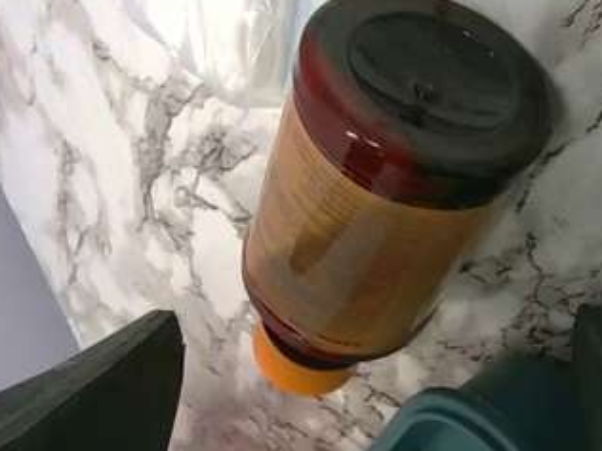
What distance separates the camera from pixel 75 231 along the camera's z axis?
421 mm

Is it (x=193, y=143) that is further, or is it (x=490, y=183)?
(x=193, y=143)

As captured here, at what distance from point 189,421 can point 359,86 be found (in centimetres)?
30.4

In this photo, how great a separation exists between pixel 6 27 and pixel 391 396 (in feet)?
0.898

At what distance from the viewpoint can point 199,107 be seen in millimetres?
249

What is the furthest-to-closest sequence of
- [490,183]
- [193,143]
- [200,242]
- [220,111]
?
[200,242] → [193,143] → [220,111] → [490,183]

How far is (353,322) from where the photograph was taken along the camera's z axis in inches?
5.74

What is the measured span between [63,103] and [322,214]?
25.9 cm

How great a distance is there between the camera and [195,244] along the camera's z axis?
295 millimetres

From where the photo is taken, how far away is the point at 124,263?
37.2cm

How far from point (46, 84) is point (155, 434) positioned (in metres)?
0.266

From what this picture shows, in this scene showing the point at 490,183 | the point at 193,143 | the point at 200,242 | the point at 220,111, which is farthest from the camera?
the point at 200,242

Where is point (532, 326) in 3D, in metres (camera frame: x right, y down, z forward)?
(0.051, 0.022, 0.159)

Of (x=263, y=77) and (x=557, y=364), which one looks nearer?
(x=557, y=364)

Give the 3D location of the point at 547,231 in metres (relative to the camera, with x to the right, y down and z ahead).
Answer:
(0.050, 0.001, 0.146)

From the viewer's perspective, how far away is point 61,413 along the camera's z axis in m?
0.102

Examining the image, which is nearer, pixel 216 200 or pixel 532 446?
pixel 532 446

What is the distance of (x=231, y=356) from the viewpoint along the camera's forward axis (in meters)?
0.308

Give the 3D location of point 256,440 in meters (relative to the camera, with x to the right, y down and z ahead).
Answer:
(-0.018, 0.091, 0.323)

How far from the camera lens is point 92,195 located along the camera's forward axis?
0.372m

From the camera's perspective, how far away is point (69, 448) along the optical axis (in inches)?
4.10

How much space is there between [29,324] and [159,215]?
0.949ft
